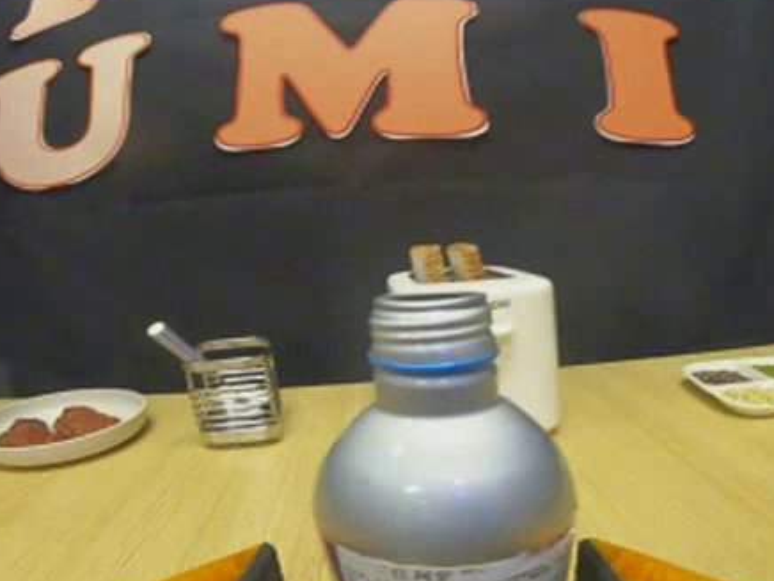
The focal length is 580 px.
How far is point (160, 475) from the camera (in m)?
0.445
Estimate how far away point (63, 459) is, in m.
0.457
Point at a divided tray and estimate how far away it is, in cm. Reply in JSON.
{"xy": [771, 384], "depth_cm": 52.6}
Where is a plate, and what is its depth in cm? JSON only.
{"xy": [55, 425], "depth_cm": 54.3}
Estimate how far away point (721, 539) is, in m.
0.293
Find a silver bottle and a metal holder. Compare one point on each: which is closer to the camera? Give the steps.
Silver bottle: pixel (446, 525), depth ≈ 11.8 cm
Metal holder: pixel (235, 388), depth ≈ 50.9 cm
Comparison: 11.8 < 50.9
Closer: silver bottle
